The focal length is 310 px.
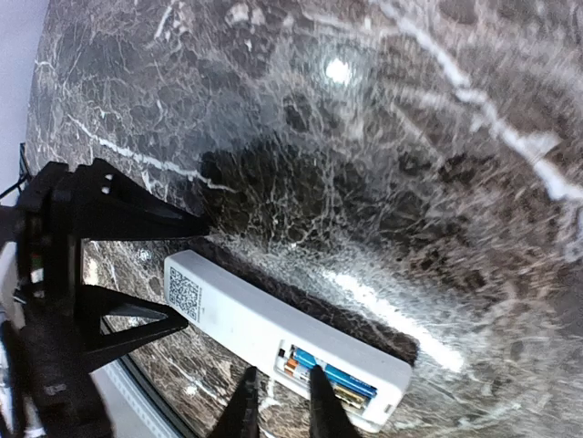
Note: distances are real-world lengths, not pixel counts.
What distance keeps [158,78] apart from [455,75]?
0.593ft

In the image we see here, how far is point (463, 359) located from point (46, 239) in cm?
19.2

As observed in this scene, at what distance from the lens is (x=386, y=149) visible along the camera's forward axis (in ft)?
0.387

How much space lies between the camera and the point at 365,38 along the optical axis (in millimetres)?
112

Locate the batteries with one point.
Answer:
[330, 374]

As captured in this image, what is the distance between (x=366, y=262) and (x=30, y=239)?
152 millimetres

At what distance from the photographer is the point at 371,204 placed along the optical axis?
0.413 ft

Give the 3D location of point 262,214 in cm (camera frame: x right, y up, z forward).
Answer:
(-1.0, 0.2, 15.8)

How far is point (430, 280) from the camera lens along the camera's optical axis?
4.60 inches

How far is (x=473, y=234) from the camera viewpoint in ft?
0.342

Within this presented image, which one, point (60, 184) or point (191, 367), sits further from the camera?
point (191, 367)

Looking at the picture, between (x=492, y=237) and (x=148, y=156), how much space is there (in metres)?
0.211

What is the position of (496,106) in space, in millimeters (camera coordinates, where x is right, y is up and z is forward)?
(78, 41, 91)

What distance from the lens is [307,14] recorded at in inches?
4.85

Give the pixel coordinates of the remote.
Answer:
[255,324]

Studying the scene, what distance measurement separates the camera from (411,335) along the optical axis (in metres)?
0.125

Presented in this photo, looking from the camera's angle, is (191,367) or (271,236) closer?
(271,236)

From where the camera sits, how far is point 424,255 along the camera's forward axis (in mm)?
117

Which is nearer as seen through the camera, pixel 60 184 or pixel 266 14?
pixel 60 184
